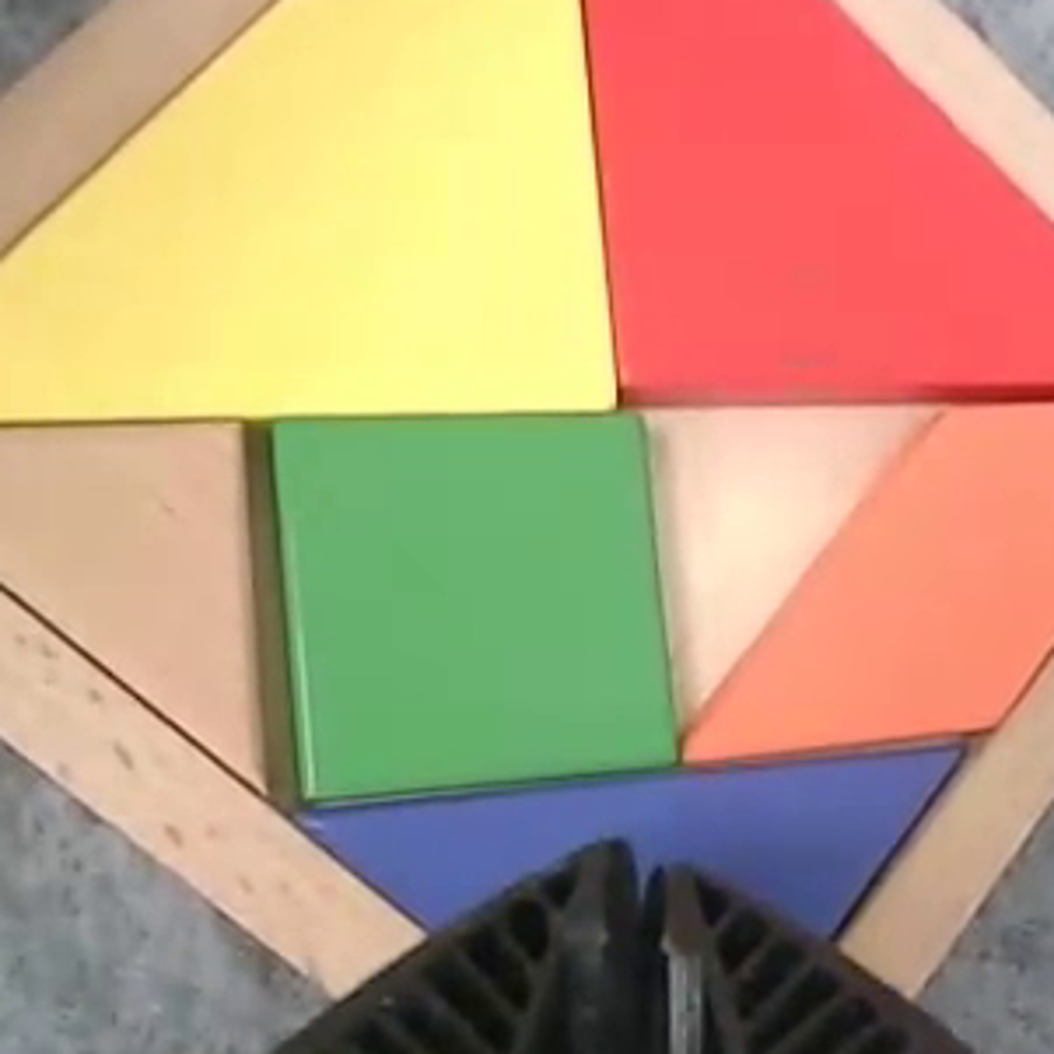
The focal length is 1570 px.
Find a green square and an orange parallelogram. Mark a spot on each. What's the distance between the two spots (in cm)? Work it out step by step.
Green square: pixel (467, 597), depth ≈ 15.1 cm
Orange parallelogram: pixel (957, 558), depth ≈ 16.9 cm
Offset in the image plane ≈ 5.0 cm
Depth offset = 16.9 - 15.1 = 1.8 cm
Distance = √(offset in the image plane² + depth offset²) = √(5.0² + 1.8²) = 5.3 cm
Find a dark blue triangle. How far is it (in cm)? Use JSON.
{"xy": [663, 824], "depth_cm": 15.6}
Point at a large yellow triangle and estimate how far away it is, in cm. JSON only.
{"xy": [313, 197], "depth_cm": 15.2}
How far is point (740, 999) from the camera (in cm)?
11.5
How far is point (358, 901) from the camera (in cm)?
14.5
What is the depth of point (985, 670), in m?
0.169
